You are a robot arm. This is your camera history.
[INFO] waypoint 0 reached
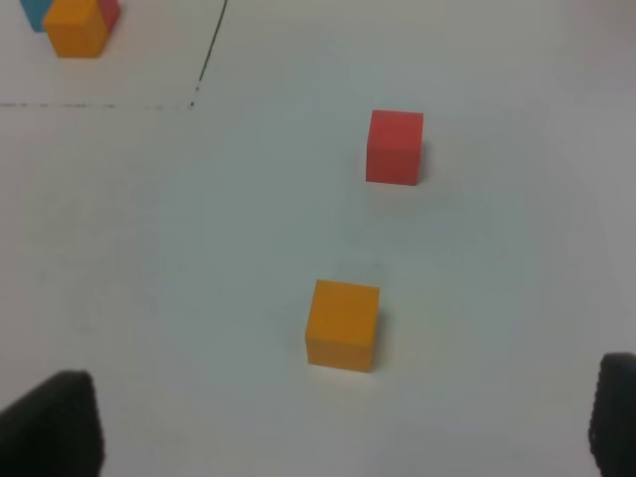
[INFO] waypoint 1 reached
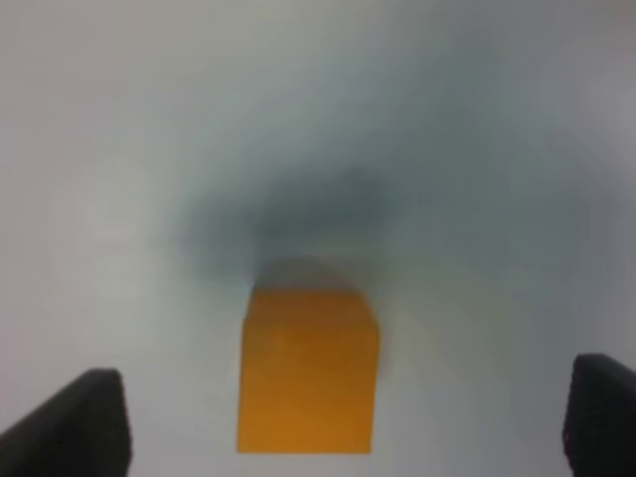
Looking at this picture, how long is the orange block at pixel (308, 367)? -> 5.3 centimetres
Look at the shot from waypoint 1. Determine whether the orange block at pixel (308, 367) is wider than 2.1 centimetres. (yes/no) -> yes
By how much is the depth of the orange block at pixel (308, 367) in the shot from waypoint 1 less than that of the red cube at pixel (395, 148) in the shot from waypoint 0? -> 27.6 centimetres
